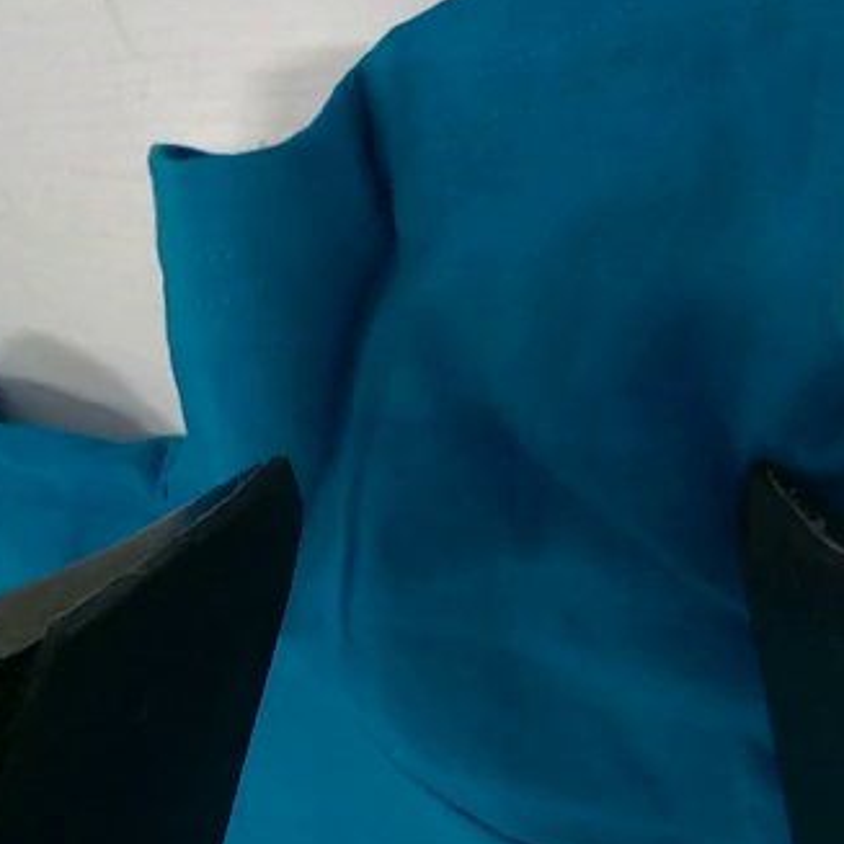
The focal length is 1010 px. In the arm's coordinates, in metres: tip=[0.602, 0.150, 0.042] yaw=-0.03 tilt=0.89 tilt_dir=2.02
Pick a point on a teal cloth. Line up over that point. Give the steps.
Teal cloth: pixel (527, 295)
Where the gripper would land: (549, 477)
Offset right in the picture ~ -0.003 m
Offset up in the picture ~ 0.028 m
Picture right, in the arm's axes = (cos(yaw), sin(yaw)) = (cos(-0.03), sin(-0.03)) = (1.000, -0.030)
Picture up, in the arm's axes = (-sin(yaw), cos(yaw)) = (0.030, 1.000)
Move = offset right * picture right + offset up * picture up = -0.003 * (1.000, -0.030) + 0.028 * (0.030, 1.000) = (-0.002, 0.028) m
New position = tip + move = (0.602, 0.150) + (-0.002, 0.028) = (0.600, 0.178) m
Distance to move = sqrt((-0.002)**2 + 0.028**2) = 0.028 m
Lined up to begin with (within 0.02 m)? 0.028 >= 0.02, so no
